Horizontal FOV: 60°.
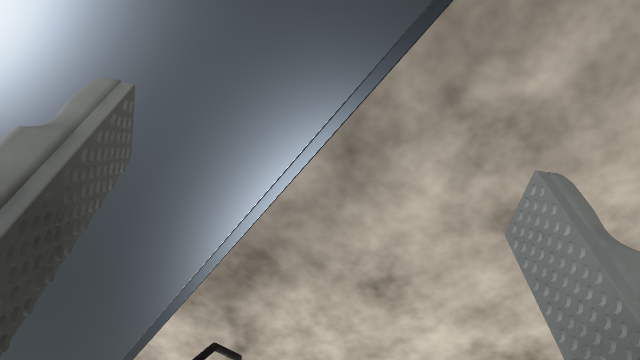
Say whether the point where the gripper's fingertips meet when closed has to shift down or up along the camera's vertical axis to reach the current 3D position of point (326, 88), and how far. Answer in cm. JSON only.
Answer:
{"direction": "up", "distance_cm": 7.0}

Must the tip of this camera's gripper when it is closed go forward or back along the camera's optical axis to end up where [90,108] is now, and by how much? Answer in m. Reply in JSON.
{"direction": "back", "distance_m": 0.028}

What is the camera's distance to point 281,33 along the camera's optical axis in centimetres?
42.2

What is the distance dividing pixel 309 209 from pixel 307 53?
3.892ft

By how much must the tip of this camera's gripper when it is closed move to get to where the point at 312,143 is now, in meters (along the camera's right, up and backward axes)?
(-0.011, 0.032, -0.399)

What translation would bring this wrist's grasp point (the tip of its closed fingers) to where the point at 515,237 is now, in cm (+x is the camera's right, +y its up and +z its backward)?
(5.0, -2.0, -0.3)

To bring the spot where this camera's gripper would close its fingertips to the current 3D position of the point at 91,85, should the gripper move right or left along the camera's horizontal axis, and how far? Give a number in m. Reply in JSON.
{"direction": "left", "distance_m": 0.057}

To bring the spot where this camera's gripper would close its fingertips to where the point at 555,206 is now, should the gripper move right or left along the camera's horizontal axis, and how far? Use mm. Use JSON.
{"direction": "right", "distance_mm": 53}

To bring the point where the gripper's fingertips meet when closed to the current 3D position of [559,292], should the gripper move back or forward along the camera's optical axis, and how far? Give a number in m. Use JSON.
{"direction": "back", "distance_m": 0.022}

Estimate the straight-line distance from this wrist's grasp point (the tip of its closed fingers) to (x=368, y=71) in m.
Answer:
0.299

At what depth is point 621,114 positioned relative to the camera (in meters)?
1.328

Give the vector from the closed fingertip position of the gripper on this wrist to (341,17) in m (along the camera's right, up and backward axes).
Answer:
(0.013, 0.117, -0.264)

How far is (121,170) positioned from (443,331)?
182.7 centimetres

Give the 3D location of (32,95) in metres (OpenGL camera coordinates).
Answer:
(-0.251, 0.074, -0.479)

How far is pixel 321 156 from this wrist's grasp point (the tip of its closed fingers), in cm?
134.7

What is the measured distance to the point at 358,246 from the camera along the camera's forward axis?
166.1 cm

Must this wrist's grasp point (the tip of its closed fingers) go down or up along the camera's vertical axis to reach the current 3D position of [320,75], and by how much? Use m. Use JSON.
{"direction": "up", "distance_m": 0.079}

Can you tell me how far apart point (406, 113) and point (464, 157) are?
20.2 cm

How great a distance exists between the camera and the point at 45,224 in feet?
0.310

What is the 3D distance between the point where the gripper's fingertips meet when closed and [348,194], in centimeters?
141.1
